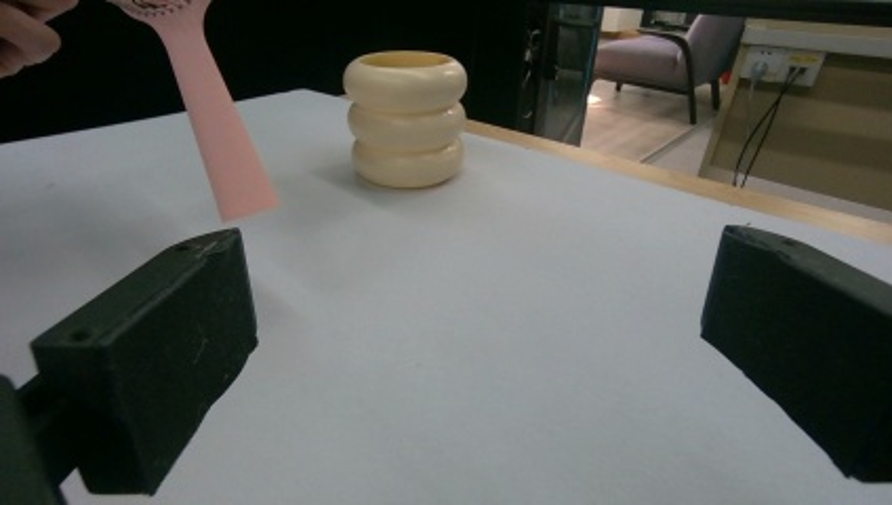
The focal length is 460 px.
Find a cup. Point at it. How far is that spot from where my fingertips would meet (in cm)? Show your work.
Where the fingertips would meet: at (481, 279), depth ≈ 11.2 cm
Cup: at (404, 85), depth ≈ 34.5 cm
Forward = object depth - fingertip depth = 34.5 - 11.2 = 23.3 cm
Right of the fingertips ≈ -3.9 cm
Down from the fingertips ≈ -13.3 cm
Total distance = √(forward² + right² + down²) = √(23.3² + (-3.9)² + (-13.3)²) = 27.1 cm
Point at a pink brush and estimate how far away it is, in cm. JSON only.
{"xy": [234, 190], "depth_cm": 23.0}
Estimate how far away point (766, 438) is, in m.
0.191
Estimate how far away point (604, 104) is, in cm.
350.3
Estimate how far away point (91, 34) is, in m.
0.714
